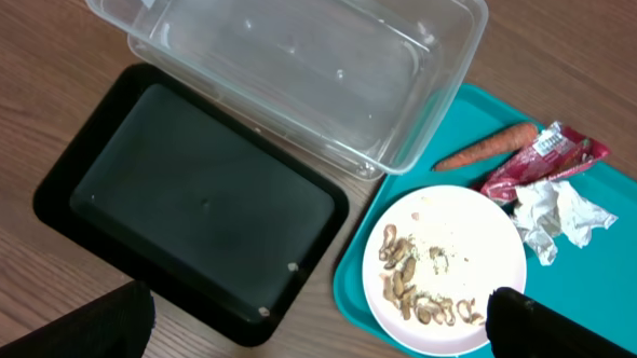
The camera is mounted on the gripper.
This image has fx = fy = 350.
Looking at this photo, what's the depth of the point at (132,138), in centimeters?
38.1 cm
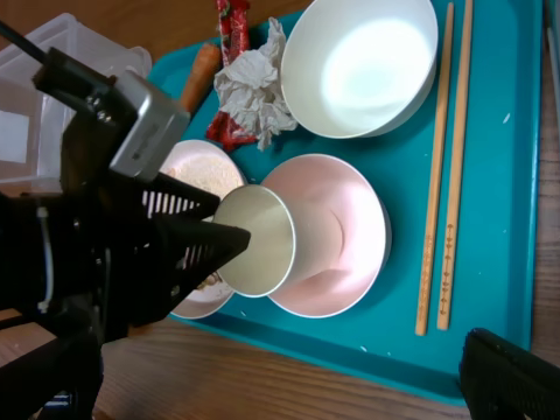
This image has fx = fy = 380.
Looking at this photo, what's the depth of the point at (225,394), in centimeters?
38.4 cm
